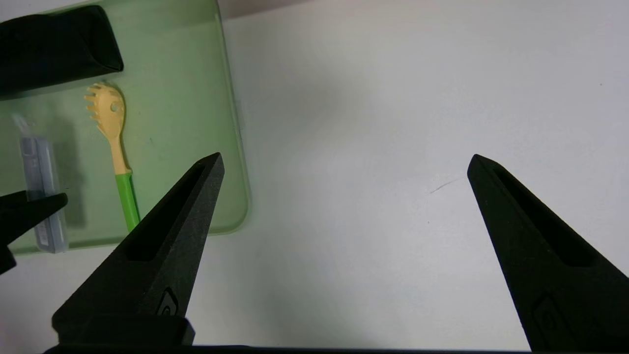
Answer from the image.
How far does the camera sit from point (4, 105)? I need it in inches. 14.9 inches
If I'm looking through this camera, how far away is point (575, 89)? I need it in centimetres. 29.5 centimetres
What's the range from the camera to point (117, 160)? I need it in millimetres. 354 millimetres
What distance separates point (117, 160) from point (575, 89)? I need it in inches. 18.6 inches
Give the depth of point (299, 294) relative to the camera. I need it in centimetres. 36.1 centimetres
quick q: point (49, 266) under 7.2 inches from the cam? No
